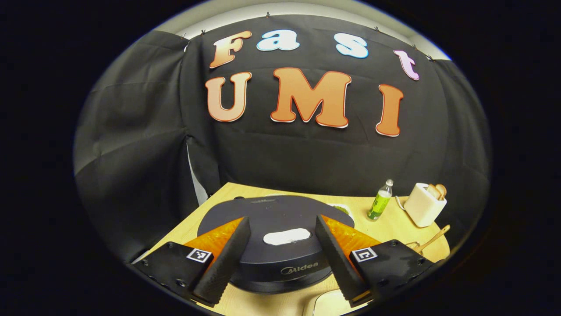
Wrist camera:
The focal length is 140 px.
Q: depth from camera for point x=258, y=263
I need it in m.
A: 0.090
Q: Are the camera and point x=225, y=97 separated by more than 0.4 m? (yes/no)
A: Yes.
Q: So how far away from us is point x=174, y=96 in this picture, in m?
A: 0.636
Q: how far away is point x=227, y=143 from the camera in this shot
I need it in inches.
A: 30.8
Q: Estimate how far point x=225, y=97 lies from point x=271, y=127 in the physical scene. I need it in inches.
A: 13.0
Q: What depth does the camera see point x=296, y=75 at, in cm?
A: 53.1
